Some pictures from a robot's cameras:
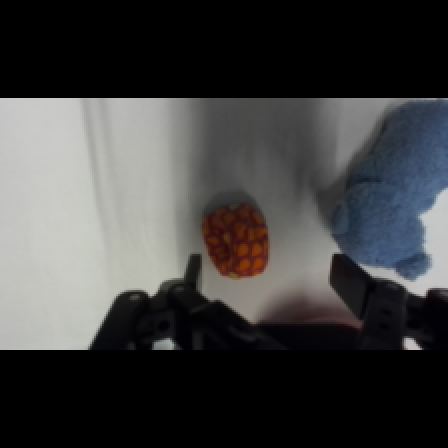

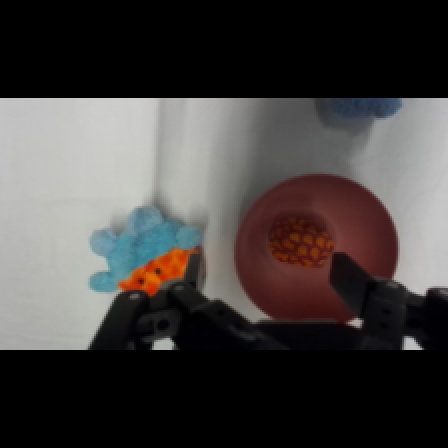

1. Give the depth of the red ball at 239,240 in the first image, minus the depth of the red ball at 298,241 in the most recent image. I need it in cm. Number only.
-10.1
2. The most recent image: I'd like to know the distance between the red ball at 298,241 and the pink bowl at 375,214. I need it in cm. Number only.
8.8
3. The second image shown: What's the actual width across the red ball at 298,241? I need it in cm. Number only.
7.8
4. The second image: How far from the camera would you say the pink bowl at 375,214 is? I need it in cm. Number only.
26.9
